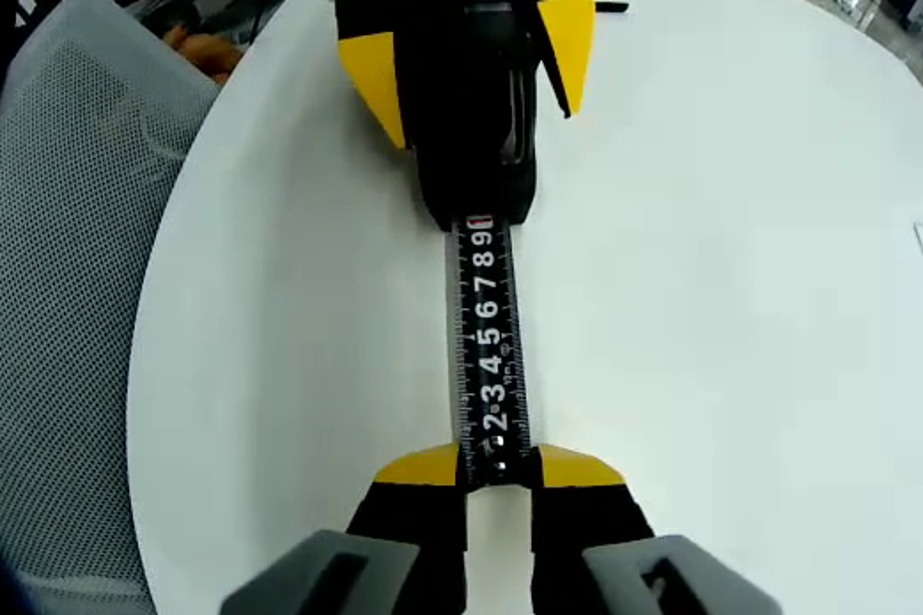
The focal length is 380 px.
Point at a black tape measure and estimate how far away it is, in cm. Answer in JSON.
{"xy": [495, 445], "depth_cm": 11.4}
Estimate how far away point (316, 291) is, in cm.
14.8
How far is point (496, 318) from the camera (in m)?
0.13
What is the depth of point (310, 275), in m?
0.15
